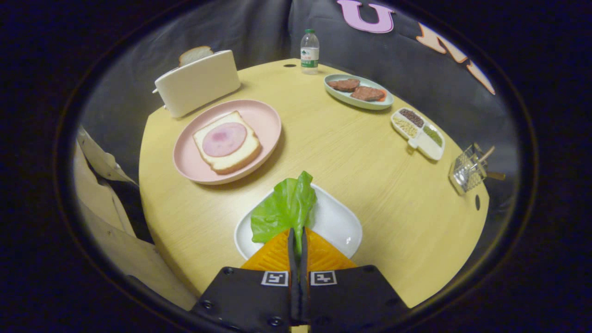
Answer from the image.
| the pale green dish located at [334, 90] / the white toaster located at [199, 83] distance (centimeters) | 34.1 |
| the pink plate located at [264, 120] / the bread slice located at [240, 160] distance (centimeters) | 11.5 |
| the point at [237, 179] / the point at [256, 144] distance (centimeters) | 7.1 |
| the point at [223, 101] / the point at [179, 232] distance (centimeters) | 38.7 |
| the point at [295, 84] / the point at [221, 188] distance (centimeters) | 39.8 |
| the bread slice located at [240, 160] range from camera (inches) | 8.2 |
